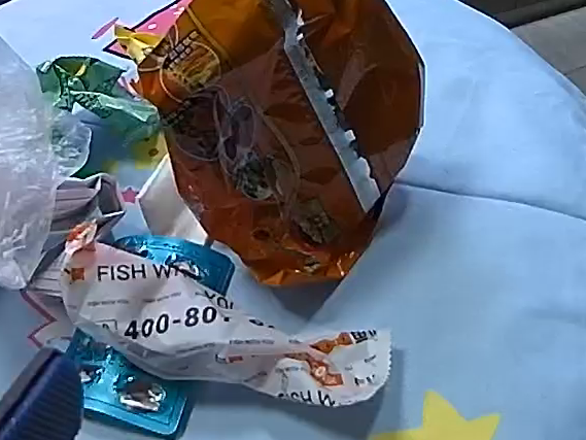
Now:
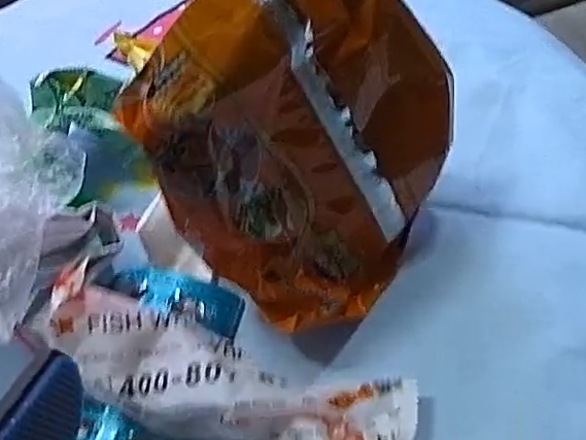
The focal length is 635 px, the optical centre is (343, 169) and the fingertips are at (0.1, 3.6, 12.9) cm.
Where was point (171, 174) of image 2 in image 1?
[180, 136]
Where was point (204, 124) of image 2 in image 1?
[210, 93]
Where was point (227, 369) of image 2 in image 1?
[221, 314]
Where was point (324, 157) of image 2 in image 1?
[310, 131]
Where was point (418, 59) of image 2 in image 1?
[394, 49]
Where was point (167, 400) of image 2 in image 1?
[168, 340]
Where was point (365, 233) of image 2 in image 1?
[344, 203]
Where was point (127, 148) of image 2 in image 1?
[128, 129]
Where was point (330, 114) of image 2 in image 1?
[317, 93]
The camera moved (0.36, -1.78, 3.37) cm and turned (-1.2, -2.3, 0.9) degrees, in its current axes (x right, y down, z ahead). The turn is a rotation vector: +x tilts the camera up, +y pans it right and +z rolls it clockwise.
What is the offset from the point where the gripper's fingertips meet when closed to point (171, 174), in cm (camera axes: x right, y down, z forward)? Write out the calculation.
Match in image 1: (180, 136)
Lens distortion: small
With the camera's turn undone = (180, 136) rotated by (1.2, 2.3, -0.9) degrees = (206, 125)
Shift in y = 125 - 174 = -49 px
Pixels from centre = 125 - 169 = -44 px
Depth = (focal length * move down - pixels from centre * move ahead) / shift = (635 * (-1.78) - (-44) * 3.37) / (-49) = (-1130.3 - (-148.28)) / (-49) = -982.02 / (-49) = 20.0 cm
Right of the camera ~ -5.6 cm
Down from the camera ~ 0.2 cm
From the fingertips = (right, down, depth) - fingertips = (-5.6, 0.2, 20.0) - (0.1, 3.6, 12.9) = (-5.7, -3.4, 7.1) cm
Between the fingers? no
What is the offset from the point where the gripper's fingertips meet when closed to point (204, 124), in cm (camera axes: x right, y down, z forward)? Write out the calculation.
Match in image 1: (210, 93)
Lens distortion: small
With the camera's turn undone = (210, 93) rotated by (1.2, 2.3, -0.9) degrees = (235, 82)
Shift in y = 82 - 124 = -42 px
Pixels from centre = 82 - 169 = -87 px
Depth = (focal length * move down - pixels from centre * move ahead) / shift = (635 * (-1.78) - (-87) * 3.37) / (-42) = (-1130.3 - (-293.19)) / (-42) = -837.11 / (-42) = 19.9 cm
Right of the camera = (x - centre x) * depth / focal length = (204 - 343) * 19.9 / 635 = -4.4 cm
Down from the camera = (y - centre y) * depth / focal length = (124 - 169) * 19.9 / 635 = -1.4 cm
From the fingertips = (right, down, depth) - fingertips = (-4.4, -1.4, 19.9) - (0.1, 3.6, 12.9) = (-4.5, -5.0, 7.0) cm
Between the fingers? no
